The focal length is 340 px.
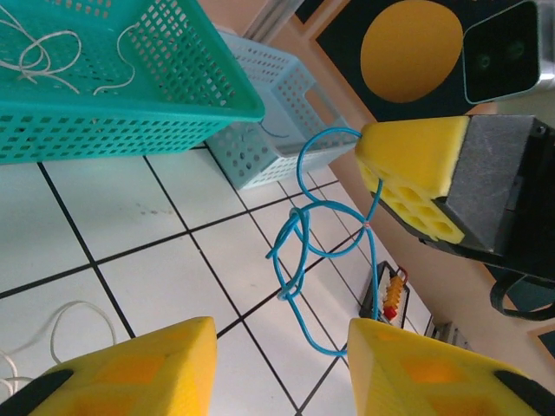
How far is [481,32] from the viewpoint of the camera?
0.584 ft

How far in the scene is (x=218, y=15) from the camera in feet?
2.19

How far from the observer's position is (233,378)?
11.41 inches

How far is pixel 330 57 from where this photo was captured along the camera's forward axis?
703 mm

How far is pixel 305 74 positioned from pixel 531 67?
511 mm

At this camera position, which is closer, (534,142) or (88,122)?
(534,142)

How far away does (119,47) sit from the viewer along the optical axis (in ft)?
1.36

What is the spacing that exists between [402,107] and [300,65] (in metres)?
0.21

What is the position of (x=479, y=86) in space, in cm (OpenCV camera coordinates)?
(11.1, -6.7, 18.4)

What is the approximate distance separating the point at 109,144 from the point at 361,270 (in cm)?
39.9

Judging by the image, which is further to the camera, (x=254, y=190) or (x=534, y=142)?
(x=254, y=190)

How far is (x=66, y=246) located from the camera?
256 millimetres

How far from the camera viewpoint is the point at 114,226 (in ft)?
0.96

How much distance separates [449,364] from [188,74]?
40.6 centimetres

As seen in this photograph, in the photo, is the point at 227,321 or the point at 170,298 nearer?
the point at 170,298

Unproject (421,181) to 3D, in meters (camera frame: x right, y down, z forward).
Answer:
(0.056, -0.011, 0.132)

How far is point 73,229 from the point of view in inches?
10.51

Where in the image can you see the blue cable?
(299,251)
